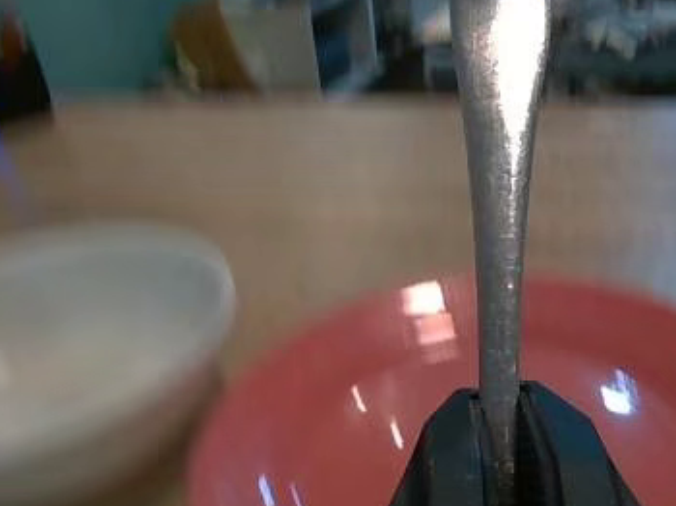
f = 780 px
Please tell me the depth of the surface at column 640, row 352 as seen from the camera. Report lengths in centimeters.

28.8 cm

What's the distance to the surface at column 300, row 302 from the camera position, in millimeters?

379 mm

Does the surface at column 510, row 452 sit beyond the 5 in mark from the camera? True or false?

false

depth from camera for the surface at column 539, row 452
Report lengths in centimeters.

8.4 cm

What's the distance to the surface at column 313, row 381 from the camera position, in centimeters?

29.9 cm

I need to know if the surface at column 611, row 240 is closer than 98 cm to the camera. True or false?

true

